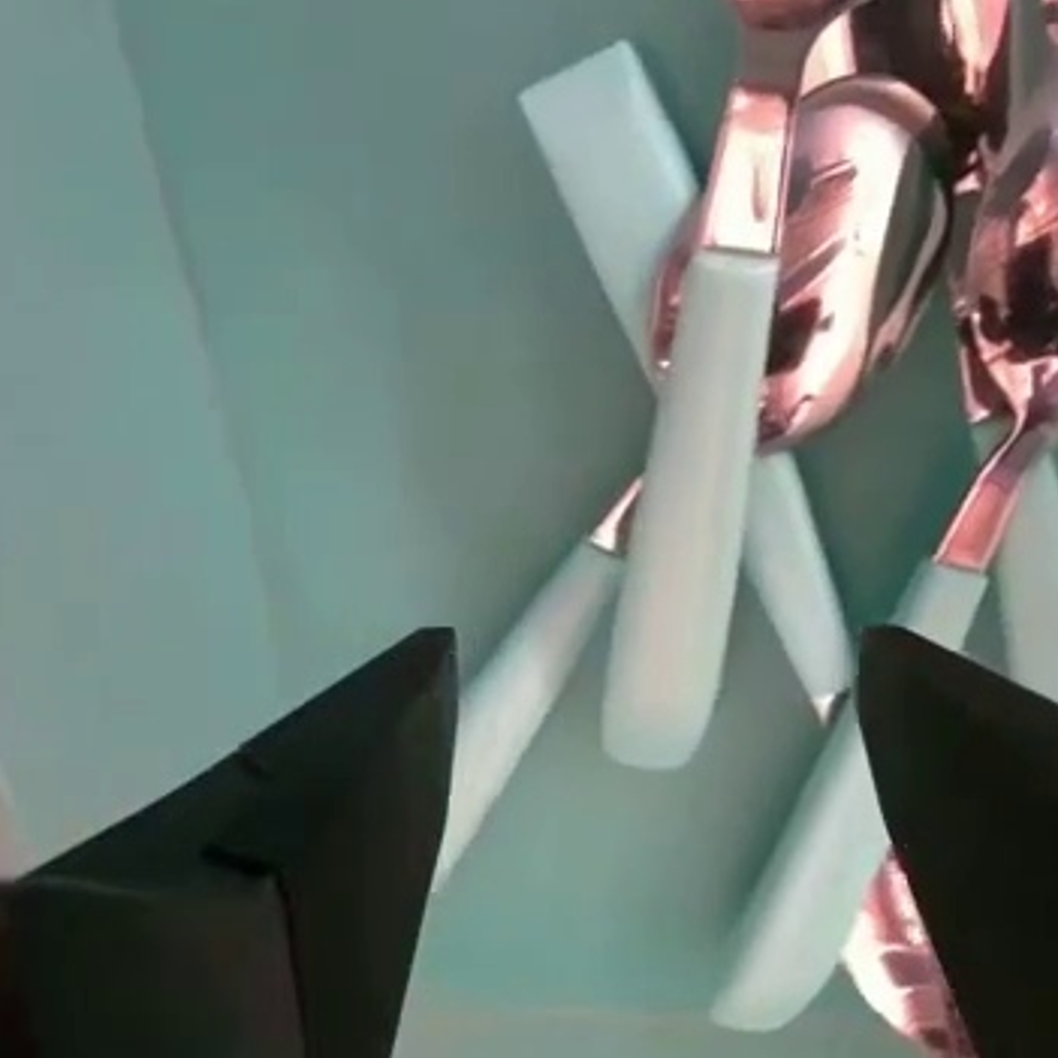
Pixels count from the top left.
Width-wise, the handle located at 691,519 comes in at 1.5 cm.
